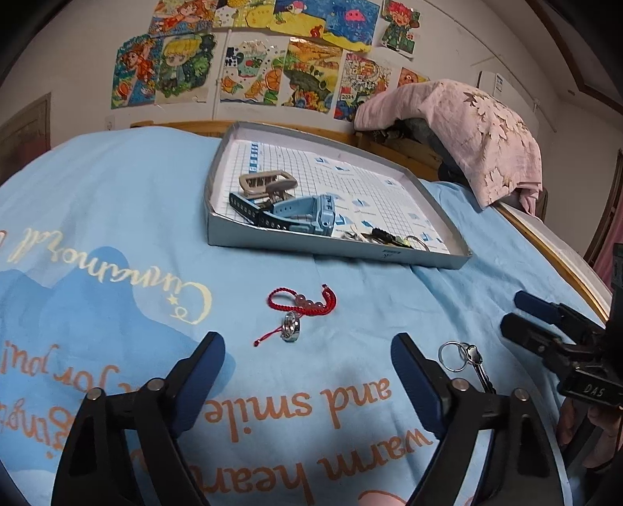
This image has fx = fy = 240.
Which is at a greater distance from the camera, the surface at x=397, y=265 or the surface at x=213, y=227? Format: JSON
Answer:
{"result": "surface at x=397, y=265"}
does the surface at x=209, y=396 sit further than 47 mm away from the lens
Format: JSON
Answer:
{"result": true}
Find the depth of the surface at x=396, y=417. In mm, please. Roughly is fine. Format: JSON
Answer:
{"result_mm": 119}
Estimate the camera's range to the surface at x=219, y=191. In mm, please. Roughly is fine. Format: JSON
Answer:
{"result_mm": 244}
